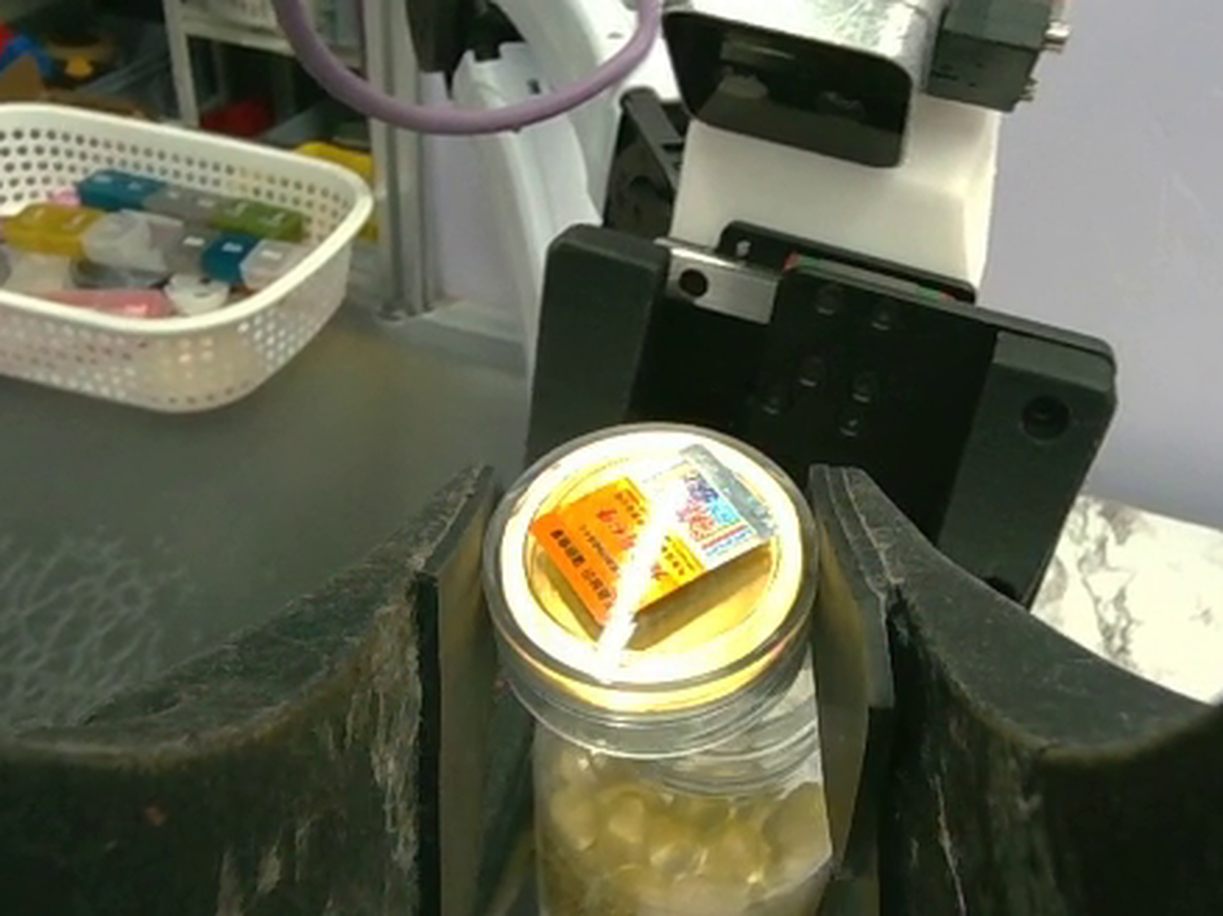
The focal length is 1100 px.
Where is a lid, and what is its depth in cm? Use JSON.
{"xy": [646, 582], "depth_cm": 12.5}
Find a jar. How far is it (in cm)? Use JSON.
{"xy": [679, 786], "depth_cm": 15.3}
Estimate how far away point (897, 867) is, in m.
0.087
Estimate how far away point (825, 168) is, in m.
0.204
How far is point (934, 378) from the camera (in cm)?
19.7
